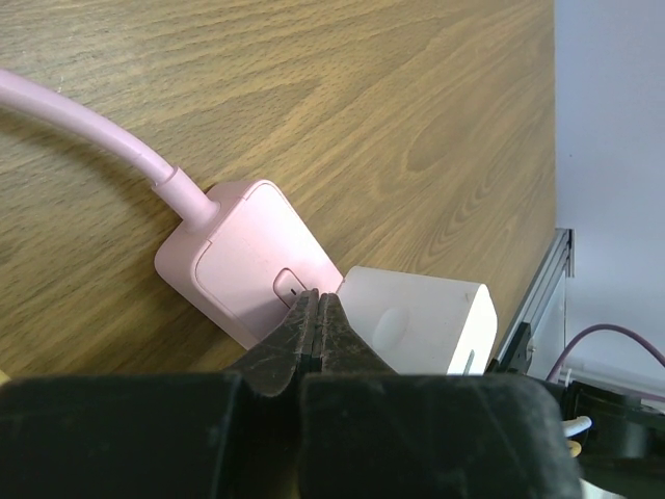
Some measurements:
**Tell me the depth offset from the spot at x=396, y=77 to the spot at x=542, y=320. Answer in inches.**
13.9 inches

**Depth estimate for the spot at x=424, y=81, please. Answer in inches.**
10.0 inches

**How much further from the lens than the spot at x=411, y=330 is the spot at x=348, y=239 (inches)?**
3.1 inches

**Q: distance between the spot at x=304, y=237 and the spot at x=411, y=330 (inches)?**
1.9 inches

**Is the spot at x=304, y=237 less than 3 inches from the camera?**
no

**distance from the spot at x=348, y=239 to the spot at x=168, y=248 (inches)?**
4.1 inches

